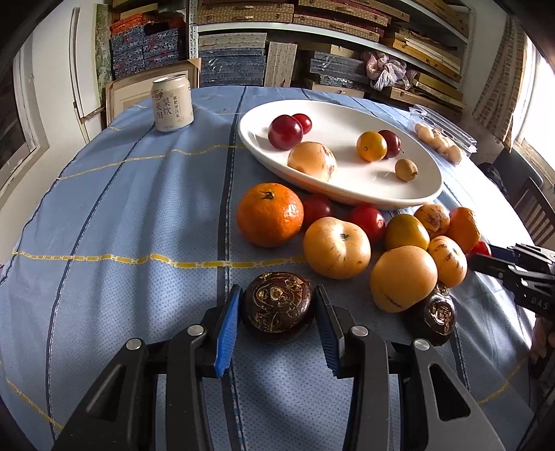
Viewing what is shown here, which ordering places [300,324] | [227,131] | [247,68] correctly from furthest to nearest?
[247,68], [227,131], [300,324]

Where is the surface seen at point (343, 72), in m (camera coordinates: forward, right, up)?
(0.993, 0.407, 1.019)

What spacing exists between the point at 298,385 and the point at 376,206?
0.140 metres

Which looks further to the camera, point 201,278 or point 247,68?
point 247,68

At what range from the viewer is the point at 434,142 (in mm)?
347

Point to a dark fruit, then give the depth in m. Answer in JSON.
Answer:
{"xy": [276, 305], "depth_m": 0.103}

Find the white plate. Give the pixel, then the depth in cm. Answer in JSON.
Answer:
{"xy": [347, 166], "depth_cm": 22.8}

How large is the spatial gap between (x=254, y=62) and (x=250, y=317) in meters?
1.372

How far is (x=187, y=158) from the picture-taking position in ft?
0.738

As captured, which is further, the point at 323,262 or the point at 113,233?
the point at 113,233

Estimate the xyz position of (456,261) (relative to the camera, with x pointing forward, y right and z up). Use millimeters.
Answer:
(119, 135, -20)

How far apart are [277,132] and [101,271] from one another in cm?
22.1

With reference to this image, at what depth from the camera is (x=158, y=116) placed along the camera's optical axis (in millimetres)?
249

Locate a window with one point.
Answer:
(534,103)

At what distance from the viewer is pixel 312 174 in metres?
0.171

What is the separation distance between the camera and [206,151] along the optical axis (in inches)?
9.31

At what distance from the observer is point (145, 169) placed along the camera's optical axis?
0.212 m

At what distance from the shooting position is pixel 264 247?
154mm

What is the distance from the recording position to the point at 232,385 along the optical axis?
0.306 ft

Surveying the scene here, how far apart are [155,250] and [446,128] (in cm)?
59.2
